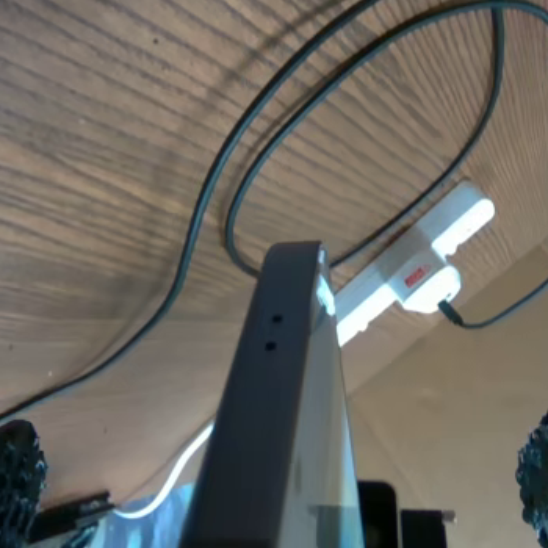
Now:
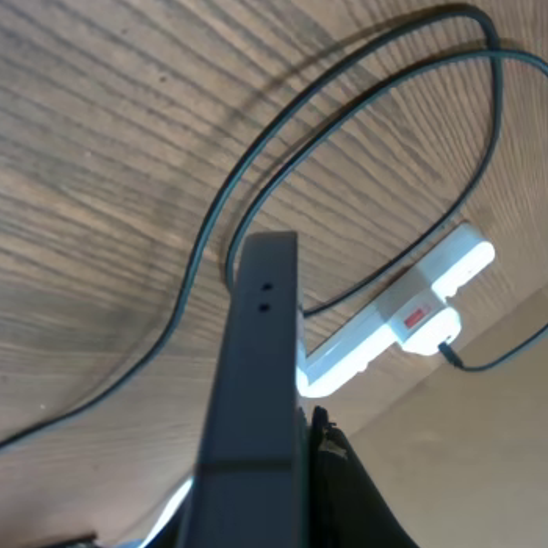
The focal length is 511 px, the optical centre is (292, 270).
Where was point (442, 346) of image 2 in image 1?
[442, 304]
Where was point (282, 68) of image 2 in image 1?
[278, 25]
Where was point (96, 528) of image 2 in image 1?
[108, 486]
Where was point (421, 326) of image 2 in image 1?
[422, 285]
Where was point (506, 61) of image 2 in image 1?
[508, 12]
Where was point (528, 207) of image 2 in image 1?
[528, 162]
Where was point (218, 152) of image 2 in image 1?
[214, 115]
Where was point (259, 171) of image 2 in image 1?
[256, 134]
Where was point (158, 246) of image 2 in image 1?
[158, 213]
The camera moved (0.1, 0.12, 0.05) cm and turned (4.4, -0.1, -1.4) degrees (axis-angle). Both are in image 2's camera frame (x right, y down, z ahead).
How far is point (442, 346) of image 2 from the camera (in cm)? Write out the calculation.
In image 1: (442, 304)
Lens distortion: small
With the camera's turn undone = (442, 304) rotated by (-4.4, 0.1, 1.4) degrees = (443, 347)
Disparity in x = 443 - 442 = 1 px, too small to triangulate
Depth ≈ 42.2 cm
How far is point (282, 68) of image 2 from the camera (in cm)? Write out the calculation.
In image 1: (278, 25)
Lens distortion: small
With the camera's turn undone = (278, 25) rotated by (-4.4, 0.1, 1.4) degrees = (285, 71)
Disparity in x = 285 - 282 = 3 px, too small to triangulate
Depth ≈ 20.3 cm
